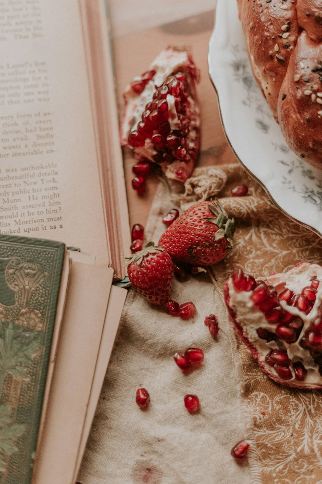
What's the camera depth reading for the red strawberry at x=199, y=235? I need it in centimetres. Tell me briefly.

The depth is 28.5 centimetres.

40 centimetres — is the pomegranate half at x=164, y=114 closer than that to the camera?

yes

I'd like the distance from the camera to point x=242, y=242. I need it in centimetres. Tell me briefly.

It's about 30.1 centimetres away.

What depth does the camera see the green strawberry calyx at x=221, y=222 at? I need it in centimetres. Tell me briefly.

The depth is 28.7 centimetres.

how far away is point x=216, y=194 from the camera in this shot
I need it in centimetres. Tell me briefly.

Around 30.5 centimetres.

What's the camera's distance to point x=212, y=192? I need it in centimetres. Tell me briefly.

Estimated at 30.3 centimetres.

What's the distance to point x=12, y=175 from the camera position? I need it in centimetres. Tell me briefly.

Roughly 30.1 centimetres.

